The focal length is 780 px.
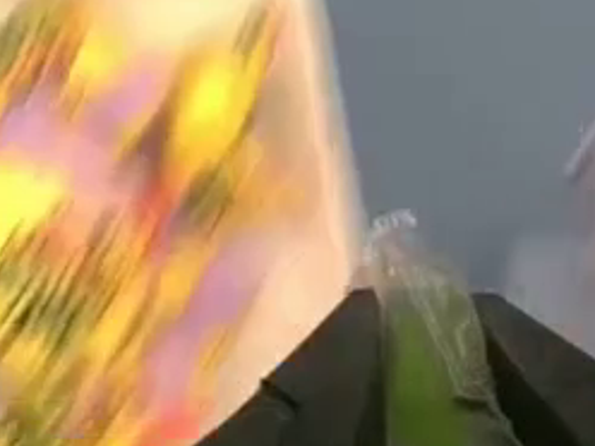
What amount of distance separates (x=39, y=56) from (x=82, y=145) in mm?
42

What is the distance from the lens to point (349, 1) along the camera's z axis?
0.996 feet

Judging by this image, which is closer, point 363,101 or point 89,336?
point 89,336

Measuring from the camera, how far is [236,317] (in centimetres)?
26.7

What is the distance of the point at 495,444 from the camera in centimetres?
8.8

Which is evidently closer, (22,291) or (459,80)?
(22,291)

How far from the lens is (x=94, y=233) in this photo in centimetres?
23.8

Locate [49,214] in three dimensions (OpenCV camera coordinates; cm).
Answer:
(-7.1, -0.3, 23.2)

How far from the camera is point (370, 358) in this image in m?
0.08

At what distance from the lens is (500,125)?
11.76 inches

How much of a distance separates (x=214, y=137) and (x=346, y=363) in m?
0.17

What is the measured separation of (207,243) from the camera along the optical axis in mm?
261

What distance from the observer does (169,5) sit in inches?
11.57

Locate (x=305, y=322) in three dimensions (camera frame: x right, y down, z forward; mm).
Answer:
(3, 34, 275)

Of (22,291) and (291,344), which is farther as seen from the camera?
(291,344)

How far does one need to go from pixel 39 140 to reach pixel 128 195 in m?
0.03

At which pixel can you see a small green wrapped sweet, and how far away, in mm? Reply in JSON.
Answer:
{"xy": [418, 377], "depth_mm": 95}

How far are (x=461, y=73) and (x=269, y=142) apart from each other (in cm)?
9.4
